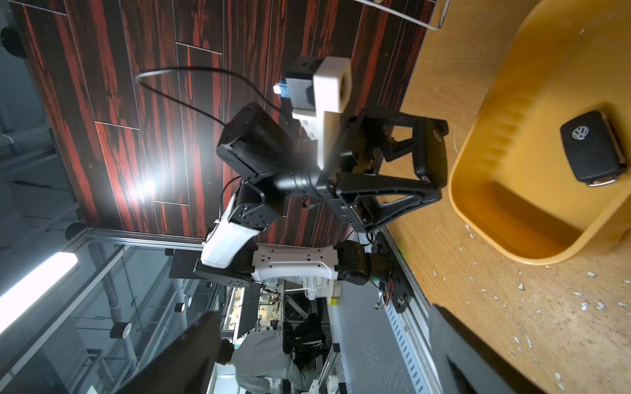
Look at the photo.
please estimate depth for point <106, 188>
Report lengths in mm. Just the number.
711
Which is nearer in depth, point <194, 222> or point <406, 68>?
point <406, 68>
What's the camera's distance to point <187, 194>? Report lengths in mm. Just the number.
747
